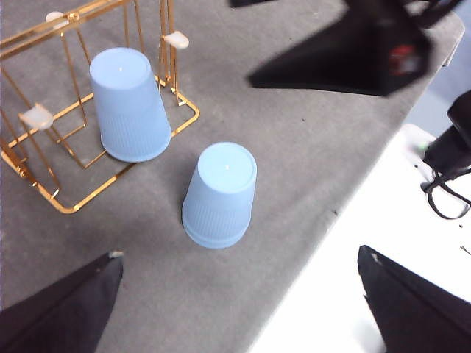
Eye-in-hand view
gap between jaw tips and the mid cup at x=129, y=103?
255 millimeters, roughly.
